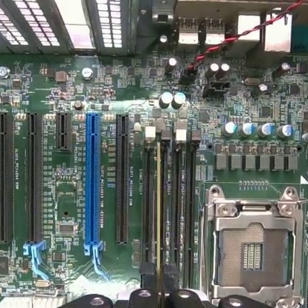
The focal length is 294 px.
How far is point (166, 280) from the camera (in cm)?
13.5
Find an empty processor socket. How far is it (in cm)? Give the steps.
Position in the image: (254, 249)
Opposite edges: (212, 248), (302, 248)
Size in pixels = 302 - 212 = 90 px
Physical size: about 6.8 cm
Distance from the camera = focal length * physical size / size in pixels = 294 * 6.8 / 90 = 22.2 cm
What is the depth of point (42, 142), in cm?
20.7
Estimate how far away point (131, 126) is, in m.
0.208
